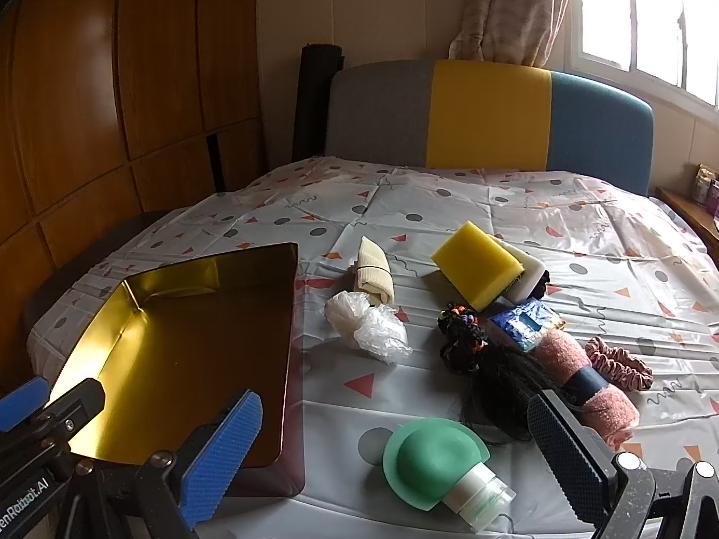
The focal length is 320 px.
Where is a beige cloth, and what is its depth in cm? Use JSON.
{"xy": [374, 278], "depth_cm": 33.4}
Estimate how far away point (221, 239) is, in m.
0.503
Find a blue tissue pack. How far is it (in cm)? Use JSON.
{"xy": [521, 325], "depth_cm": 29.0}
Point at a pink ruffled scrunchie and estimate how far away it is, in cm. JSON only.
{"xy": [617, 364], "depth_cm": 25.7}
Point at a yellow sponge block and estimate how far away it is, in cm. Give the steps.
Location: (475, 264)
Endpoints: (454, 286), (497, 243)
Span in the image = √((497 - 454)² + (286 - 243)²) = 61 px
Real span ≈ 6.7 cm
Distance = focal length · real span / span in the image = 320 · 6.7 / 61 = 35.1 cm
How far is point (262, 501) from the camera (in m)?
0.172
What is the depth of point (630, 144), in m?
0.699
